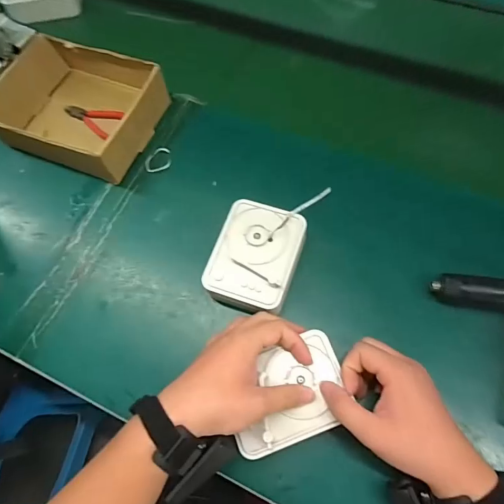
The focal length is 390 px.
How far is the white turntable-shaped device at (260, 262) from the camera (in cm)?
48.5
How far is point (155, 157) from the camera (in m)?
0.57
